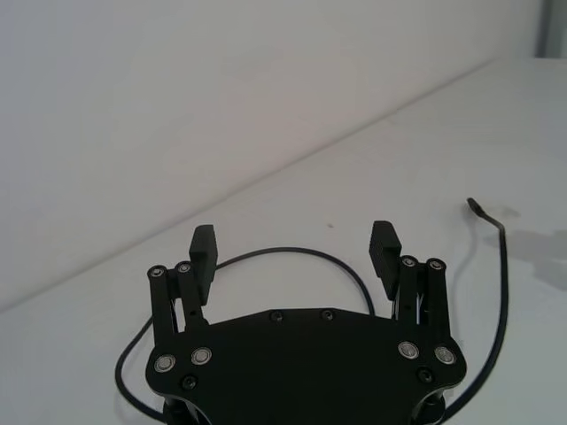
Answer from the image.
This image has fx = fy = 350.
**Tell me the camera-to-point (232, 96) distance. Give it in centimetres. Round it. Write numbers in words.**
Forty-six centimetres.

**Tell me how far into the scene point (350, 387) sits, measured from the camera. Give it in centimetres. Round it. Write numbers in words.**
Ten centimetres.

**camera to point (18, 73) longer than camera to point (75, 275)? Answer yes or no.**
No.

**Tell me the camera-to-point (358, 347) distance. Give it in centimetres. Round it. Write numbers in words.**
Eleven centimetres.

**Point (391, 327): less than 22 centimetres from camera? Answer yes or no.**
Yes.

